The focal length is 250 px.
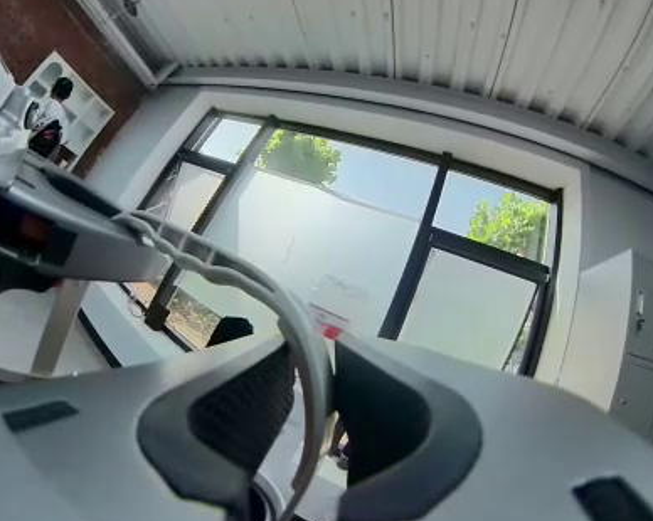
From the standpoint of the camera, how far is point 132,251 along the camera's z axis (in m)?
0.118

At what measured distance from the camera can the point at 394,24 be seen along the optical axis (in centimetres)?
115.0

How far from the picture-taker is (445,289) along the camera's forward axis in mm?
1561

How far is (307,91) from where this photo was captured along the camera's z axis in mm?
1817

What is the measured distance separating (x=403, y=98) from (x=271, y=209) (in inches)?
52.44

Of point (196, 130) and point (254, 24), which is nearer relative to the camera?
point (254, 24)

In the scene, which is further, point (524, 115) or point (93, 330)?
point (93, 330)

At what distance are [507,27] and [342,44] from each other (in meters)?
1.136

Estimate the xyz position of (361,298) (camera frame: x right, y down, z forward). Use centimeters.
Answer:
(14.8, 16.5, 109.7)

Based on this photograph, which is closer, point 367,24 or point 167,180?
point 367,24

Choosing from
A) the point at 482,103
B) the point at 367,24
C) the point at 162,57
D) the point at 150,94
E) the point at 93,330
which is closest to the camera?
the point at 367,24

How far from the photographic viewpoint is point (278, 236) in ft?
6.328

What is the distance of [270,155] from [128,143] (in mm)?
1831

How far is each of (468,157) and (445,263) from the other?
32.60 inches

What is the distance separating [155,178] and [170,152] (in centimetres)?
33.8

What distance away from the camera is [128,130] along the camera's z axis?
2362 mm

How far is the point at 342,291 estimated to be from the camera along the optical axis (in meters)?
1.074

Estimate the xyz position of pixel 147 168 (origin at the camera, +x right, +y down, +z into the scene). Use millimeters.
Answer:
(-1864, -882, 2153)

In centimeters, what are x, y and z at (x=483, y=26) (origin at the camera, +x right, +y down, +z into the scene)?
(93.5, -128.6, 92.3)

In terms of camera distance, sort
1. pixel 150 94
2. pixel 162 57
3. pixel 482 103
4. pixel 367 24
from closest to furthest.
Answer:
pixel 367 24
pixel 482 103
pixel 162 57
pixel 150 94

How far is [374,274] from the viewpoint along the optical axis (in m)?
1.694

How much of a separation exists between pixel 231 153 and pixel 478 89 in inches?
88.31

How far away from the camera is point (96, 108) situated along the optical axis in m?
1.874
